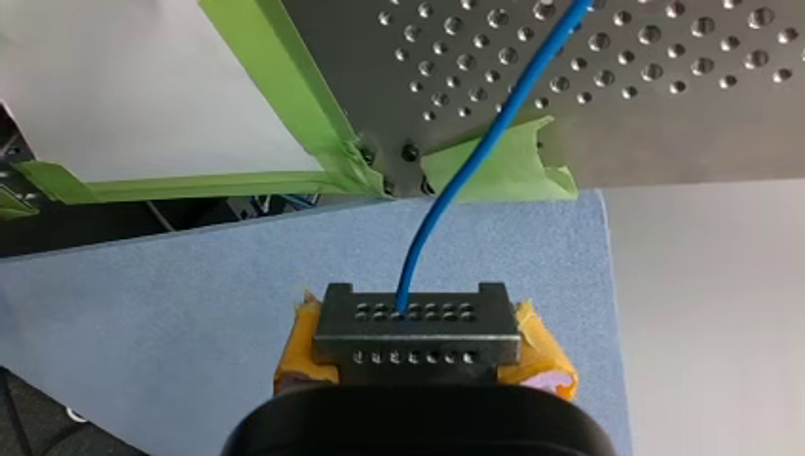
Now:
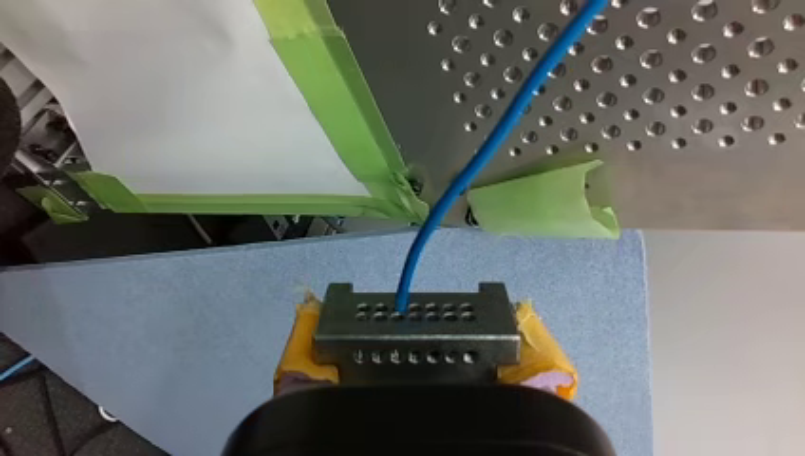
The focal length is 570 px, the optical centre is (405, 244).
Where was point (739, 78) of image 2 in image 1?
[685, 17]
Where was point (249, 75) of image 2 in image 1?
[182, 42]
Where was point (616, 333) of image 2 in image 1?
[582, 300]
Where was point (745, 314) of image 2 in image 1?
[713, 277]
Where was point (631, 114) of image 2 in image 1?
[578, 64]
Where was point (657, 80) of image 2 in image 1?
[602, 24]
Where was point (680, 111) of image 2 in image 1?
[628, 56]
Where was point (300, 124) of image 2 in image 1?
[242, 94]
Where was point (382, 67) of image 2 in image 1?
[319, 25]
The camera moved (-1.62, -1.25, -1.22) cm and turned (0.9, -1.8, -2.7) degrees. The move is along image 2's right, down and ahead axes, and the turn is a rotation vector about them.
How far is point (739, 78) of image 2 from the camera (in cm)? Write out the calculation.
Same point in image 1: (685, 17)
Lens distortion: small
Corrected for the turn = (685, 17) rotated by (-0.9, 1.8, 2.7) degrees = (716, 38)
Disparity in y = 38 - 78 = -40 px
Pixels from centre = 38 - 244 = -206 px
Depth = (focal length * move down - pixels from centre * move ahead) / disparity = (570 * (-1.25) - (-206) * (-1.22)) / (-40) = (-712.5 - 251.32) / (-40) = -963.82 / (-40) = 24.1 cm
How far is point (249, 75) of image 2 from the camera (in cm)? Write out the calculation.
Same point in image 1: (182, 42)
Lens distortion: small
Corrected for the turn = (182, 42) rotated by (-0.9, 1.8, 2.7) degrees = (213, 45)
Disparity in x = 213 - 249 = -36 px
Pixels from centre = 213 - 405 = -192 px
Depth = (focal length * move right - pixels from centre * move ahead) / disparity = (570 * (-1.62) - (-192) * (-1.22)) / (-36) = (-923.4 - 234.24) / (-36) = -1157.64 / (-36) = 32.2 cm
